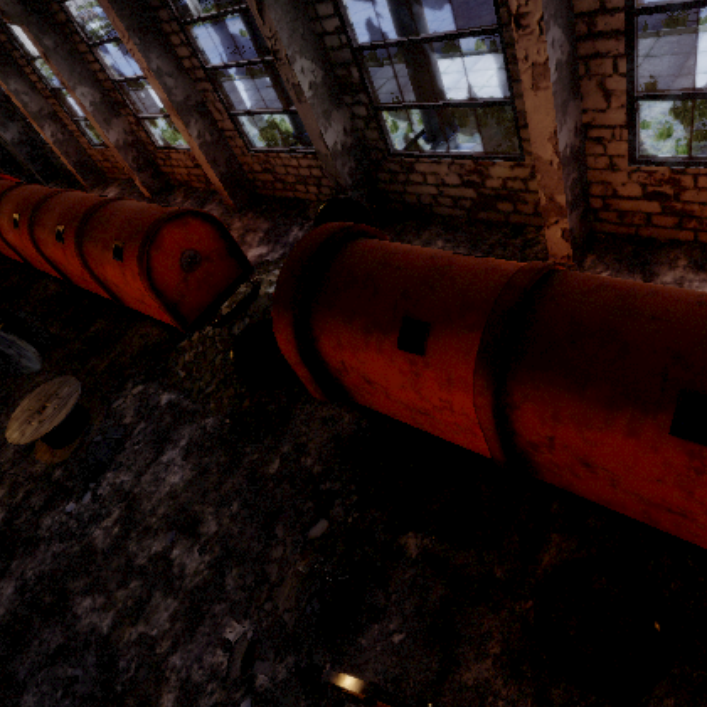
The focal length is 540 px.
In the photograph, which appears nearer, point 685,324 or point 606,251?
point 685,324

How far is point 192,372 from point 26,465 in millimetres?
3651

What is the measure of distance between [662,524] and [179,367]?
341 inches

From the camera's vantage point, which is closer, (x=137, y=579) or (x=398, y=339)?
(x=398, y=339)

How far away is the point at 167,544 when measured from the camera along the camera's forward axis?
8.07m

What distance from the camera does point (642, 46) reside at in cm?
1328

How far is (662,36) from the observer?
43.4 ft

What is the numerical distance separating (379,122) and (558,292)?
600 centimetres

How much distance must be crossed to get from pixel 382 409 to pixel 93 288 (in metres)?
9.64

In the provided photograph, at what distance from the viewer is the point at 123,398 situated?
1090cm

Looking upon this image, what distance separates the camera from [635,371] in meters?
4.81

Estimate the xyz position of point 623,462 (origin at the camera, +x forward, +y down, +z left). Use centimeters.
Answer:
(512, 103, -258)

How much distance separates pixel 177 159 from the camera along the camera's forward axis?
15855 mm

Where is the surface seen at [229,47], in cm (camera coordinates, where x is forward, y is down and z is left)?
(2916, -1676, 676)

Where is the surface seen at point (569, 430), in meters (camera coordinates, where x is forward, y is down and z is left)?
(5.34, 0.75, -2.15)

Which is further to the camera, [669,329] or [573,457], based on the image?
[573,457]

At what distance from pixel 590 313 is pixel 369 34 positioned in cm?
2107

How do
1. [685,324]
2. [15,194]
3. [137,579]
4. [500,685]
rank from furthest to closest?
[15,194]
[137,579]
[500,685]
[685,324]

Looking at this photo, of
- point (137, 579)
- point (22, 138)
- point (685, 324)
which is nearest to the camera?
point (685, 324)

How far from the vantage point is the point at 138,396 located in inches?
426

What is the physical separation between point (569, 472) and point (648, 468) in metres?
1.05

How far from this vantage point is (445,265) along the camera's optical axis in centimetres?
653

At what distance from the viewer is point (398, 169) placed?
34.8ft
